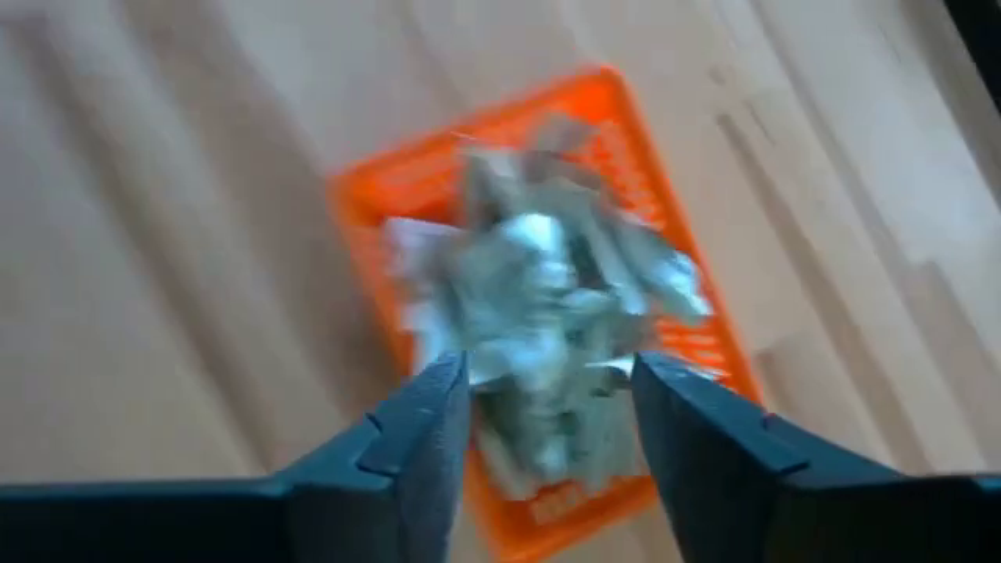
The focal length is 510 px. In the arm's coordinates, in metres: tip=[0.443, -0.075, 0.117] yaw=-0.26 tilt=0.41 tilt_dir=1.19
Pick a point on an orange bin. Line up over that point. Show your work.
Orange bin: at (401, 185)
Where the gripper would land: (532, 347)
Gap right in the image ~ -0.046 m
Gap up in the image ~ 0.058 m
Image right, in the arm's axes = (cos(yaw), sin(yaw)) = (cos(-0.26), sin(-0.26)) = (0.966, -0.257)
Image up, in the arm's axes = (-sin(yaw), cos(yaw)) = (0.257, 0.966)
Move = gap right * image right + gap up * image up = -0.046 * (0.966, -0.257) + 0.058 * (0.257, 0.966) = (-0.030, 0.068) m
Target = tip + move = (0.443, -0.075) + (-0.030, 0.068) = (0.413, -0.007) m
Length of the move = sqrt((-0.030)**2 + 0.068**2) = 0.074 m
Lined up before moving (within 0.02 m)? 0.074 >= 0.02, so no
